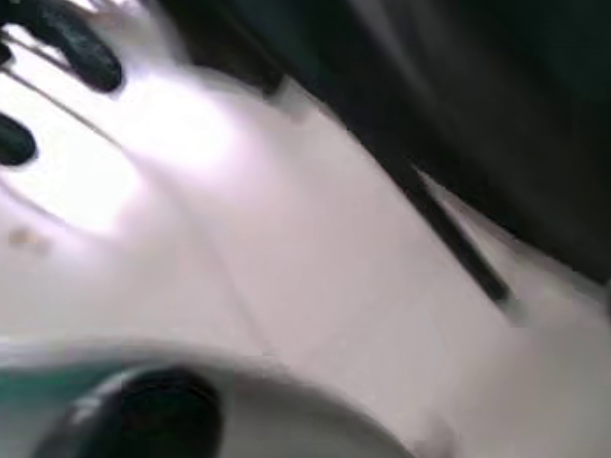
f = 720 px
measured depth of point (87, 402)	8 centimeters.
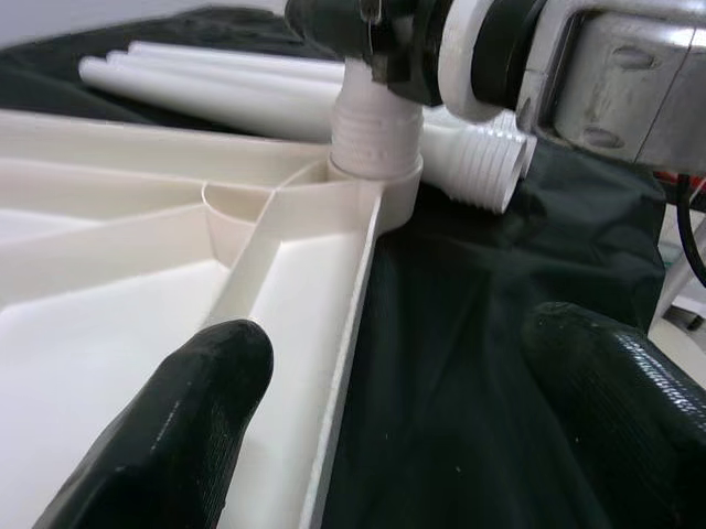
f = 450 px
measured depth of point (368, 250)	19 centimeters.
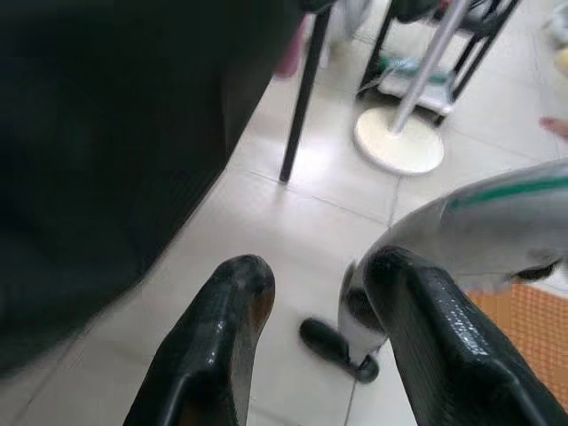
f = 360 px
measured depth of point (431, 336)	7 centimeters.
